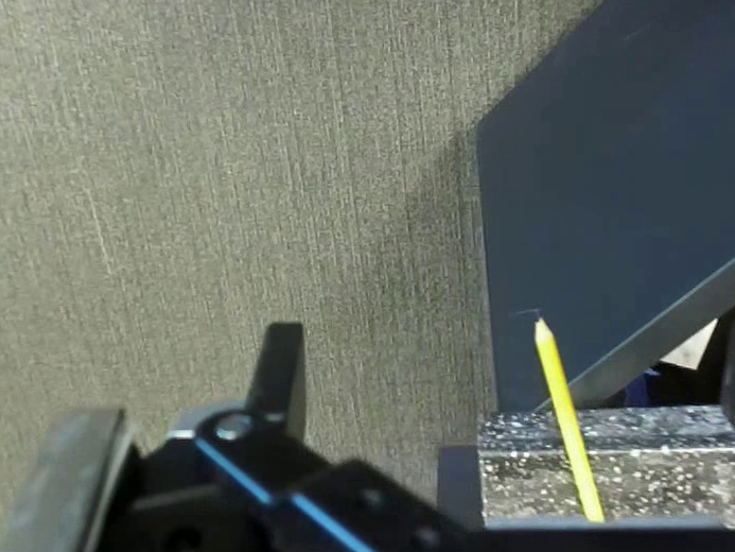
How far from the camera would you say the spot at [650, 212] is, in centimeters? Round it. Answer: ~48 centimeters
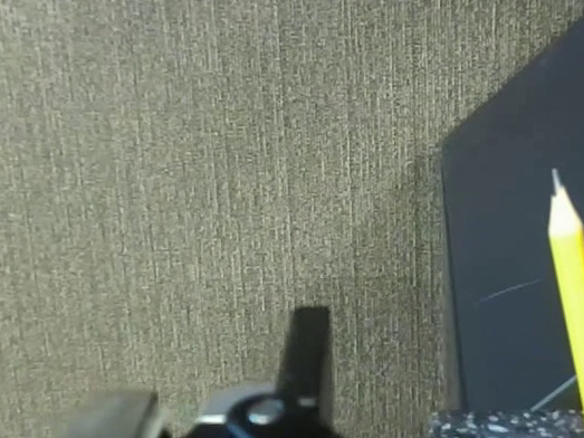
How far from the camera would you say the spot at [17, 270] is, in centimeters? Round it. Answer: ~119 centimeters
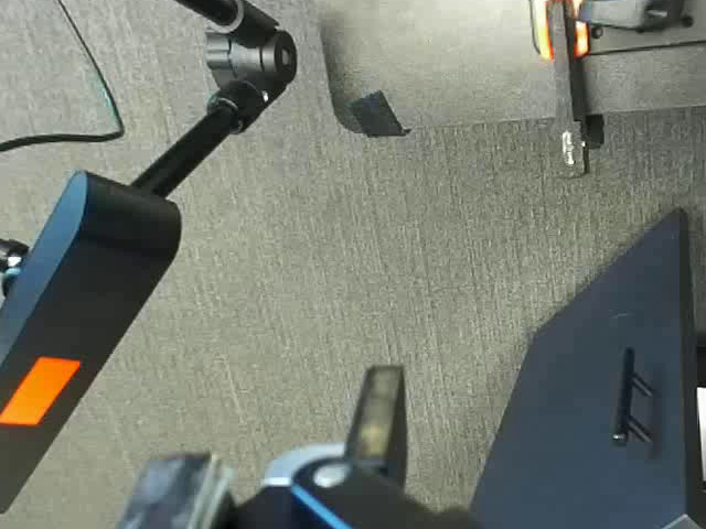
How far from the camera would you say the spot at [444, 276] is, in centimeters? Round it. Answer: ~141 centimeters
